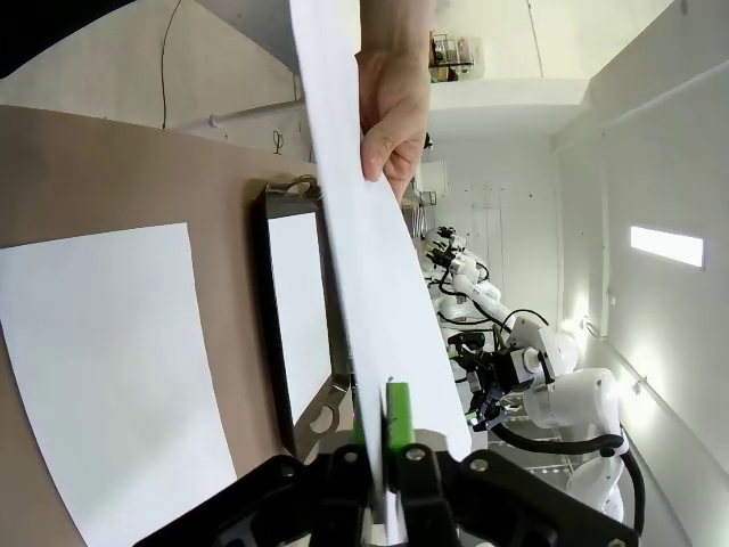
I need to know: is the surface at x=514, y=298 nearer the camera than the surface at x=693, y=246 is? No.
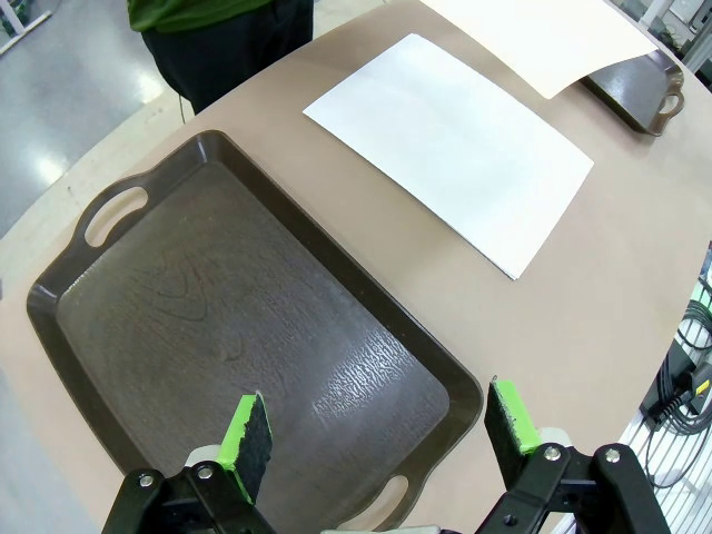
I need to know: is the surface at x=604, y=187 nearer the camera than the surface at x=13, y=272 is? Yes.
